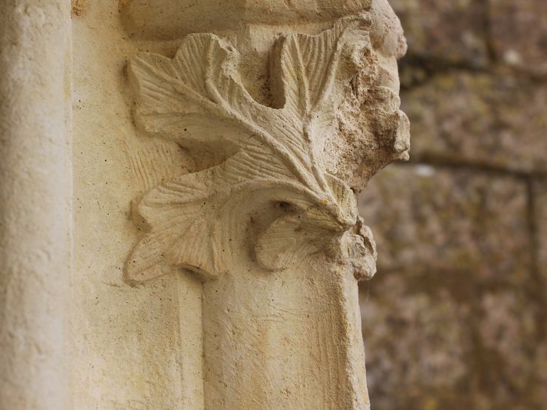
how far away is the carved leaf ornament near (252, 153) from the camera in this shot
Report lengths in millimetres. 843 mm from the camera.
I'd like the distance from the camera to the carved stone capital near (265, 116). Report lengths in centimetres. It's 84.7 cm away.
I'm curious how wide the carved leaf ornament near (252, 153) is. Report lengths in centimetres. Probably around 14.7 cm.
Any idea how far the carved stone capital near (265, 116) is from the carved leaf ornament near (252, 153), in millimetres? roughly 21 mm
